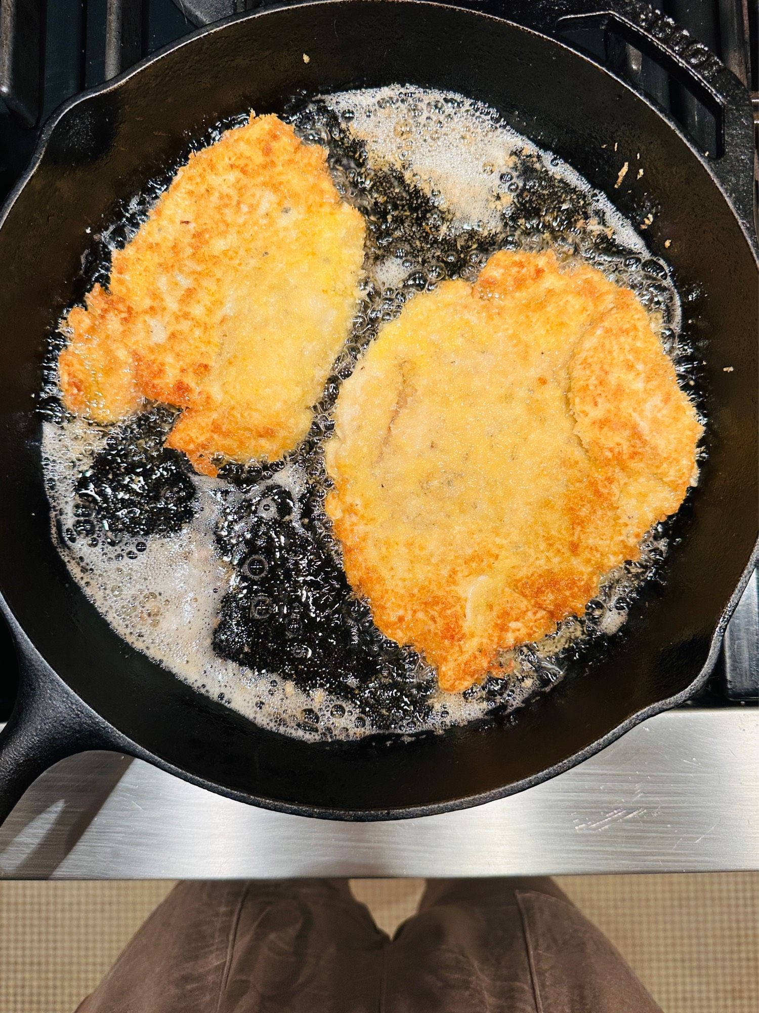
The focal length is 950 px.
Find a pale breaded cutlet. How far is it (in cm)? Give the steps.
Position in the image: (505, 458)
Edge pixels: (402, 643), (602, 275)
Span in the image = sqrt((602 - 402)^2 + (643 - 275)^2) = 419 px
Actual span ≈ 16.0 cm
Depth = focal length * actual span / span in the image = 950 * 16.0 / 419 = 36.3 cm
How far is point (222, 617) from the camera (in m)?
0.38
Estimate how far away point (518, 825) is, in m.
0.38
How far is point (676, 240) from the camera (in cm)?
37.1
